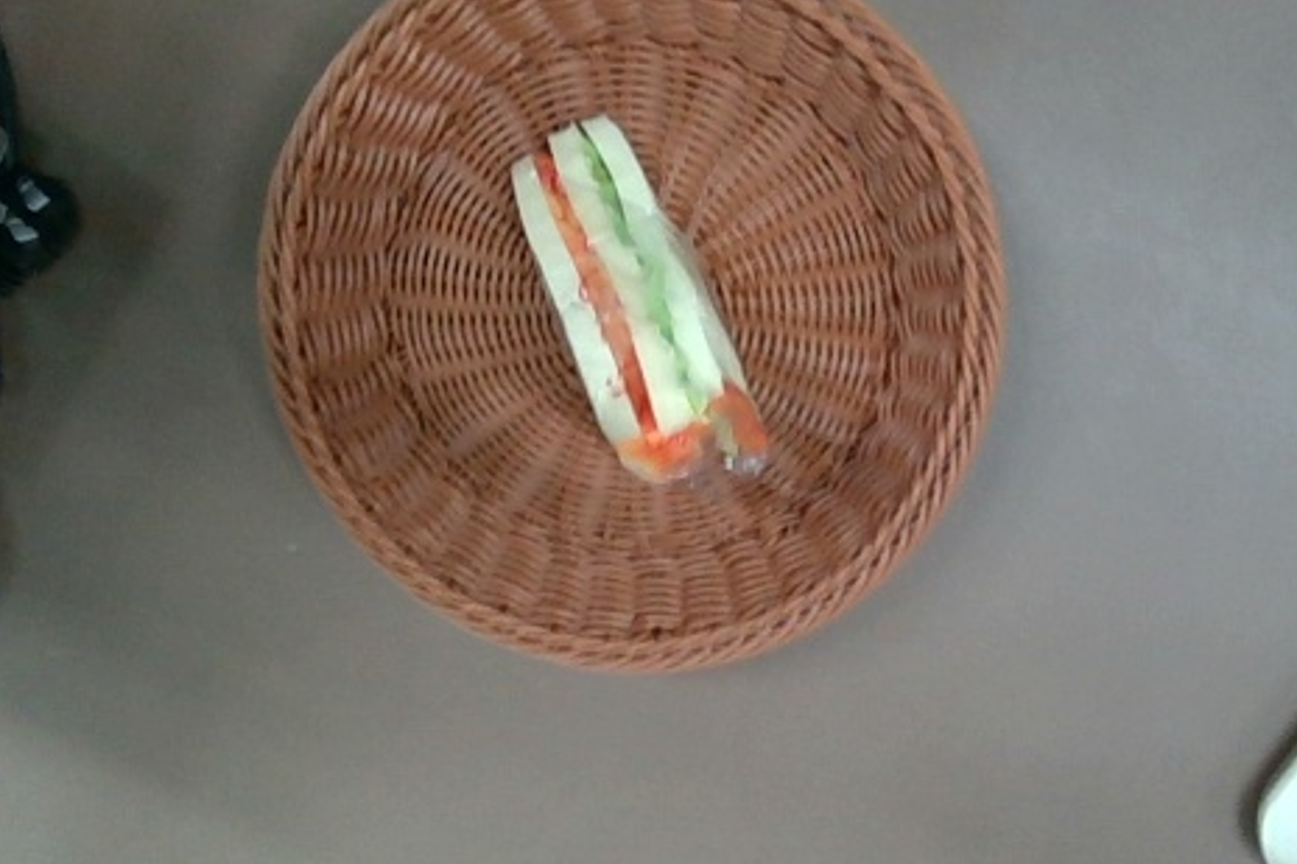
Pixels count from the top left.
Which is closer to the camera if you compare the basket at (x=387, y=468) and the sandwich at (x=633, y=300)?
sandwich
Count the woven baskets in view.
There is one woven basket.
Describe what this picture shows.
A wrapped sandwich with red and green fillings lies in a round, reddish-brown woven basket on a plain grey surface, with a black object at the left edge and part of a white object at the lower right.
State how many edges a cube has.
A cube has twelve edges.
